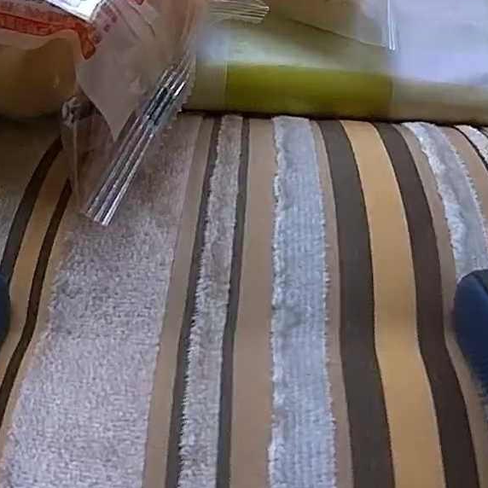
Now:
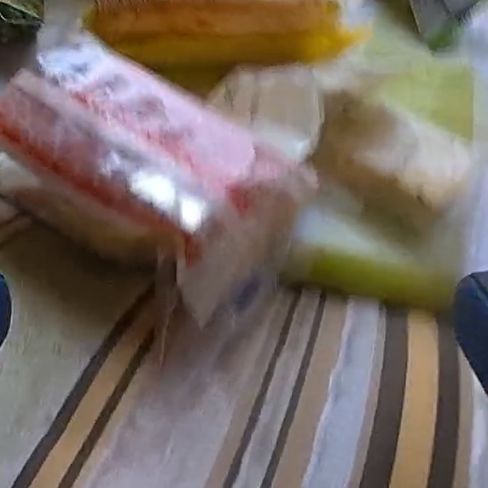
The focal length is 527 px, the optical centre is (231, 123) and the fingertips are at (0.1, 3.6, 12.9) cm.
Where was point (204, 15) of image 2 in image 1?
out of view
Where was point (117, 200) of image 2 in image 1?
out of view
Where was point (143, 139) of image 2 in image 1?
out of view
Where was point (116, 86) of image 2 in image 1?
out of view
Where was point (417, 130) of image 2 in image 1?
out of view
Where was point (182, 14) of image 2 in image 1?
out of view
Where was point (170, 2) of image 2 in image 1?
out of view
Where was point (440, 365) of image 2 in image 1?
[391, 157]
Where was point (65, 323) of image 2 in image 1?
out of view
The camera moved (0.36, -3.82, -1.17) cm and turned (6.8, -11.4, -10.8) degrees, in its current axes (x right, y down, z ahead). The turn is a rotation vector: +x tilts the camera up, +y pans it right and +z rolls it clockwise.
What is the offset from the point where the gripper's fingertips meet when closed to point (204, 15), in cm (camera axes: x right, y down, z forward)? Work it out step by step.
In image 1: out of view, so can't triangulate
Depth: about 20.9 cm
Right of the camera = (x - centre x) * depth / focal length = (204 - 231) * 20.9 / 527 = -1.1 cm
Down from the camera = (y - centre y) * depth / focal length = (15 - 123) * 20.9 / 527 = -4.3 cm
From the fingertips = (right, down, depth) - fingertips = (-1.1, -4.3, 20.9) - (0.1, 3.6, 12.9) = (-1.2, -7.9, 8.0) cm
Between the fingers? no
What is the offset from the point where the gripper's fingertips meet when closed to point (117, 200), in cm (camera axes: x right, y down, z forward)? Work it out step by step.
In image 1: out of view, so can't triangulate
Depth: about 13.6 cm
Right of the camera = (x - centre x) * depth / focal length = (117 - 231) * 13.6 / 527 = -2.9 cm
Down from the camera = (y - centre y) * depth / focal length = (200 - 123) * 13.6 / 527 = 2.0 cm
From the fingertips = (right, down, depth) - fingertips = (-2.9, 2.0, 13.6) - (0.1, 3.6, 12.9) = (-3.0, -1.6, 0.7) cm
Between the fingers? maybe
